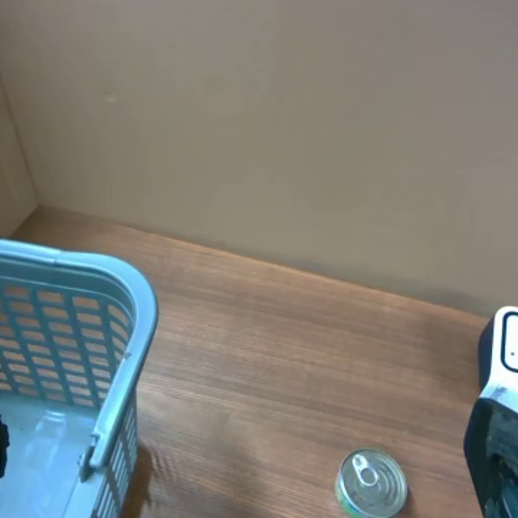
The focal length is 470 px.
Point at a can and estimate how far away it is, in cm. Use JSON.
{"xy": [371, 484], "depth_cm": 52.2}
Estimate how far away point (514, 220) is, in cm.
62.0
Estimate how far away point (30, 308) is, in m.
0.456
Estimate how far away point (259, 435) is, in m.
0.594
